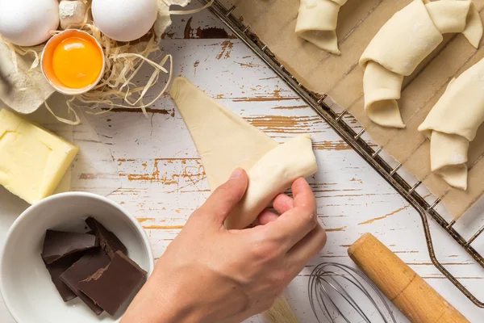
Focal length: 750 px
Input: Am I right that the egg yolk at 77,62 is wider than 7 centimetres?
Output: No.
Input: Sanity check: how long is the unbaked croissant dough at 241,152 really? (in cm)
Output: Approx. 11.0 centimetres.
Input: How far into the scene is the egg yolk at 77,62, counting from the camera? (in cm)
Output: Approx. 51.7 centimetres.
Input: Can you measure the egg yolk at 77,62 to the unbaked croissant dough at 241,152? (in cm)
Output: Approx. 13.4 centimetres.
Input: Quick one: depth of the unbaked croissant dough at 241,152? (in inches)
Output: Approx. 21.7 inches.
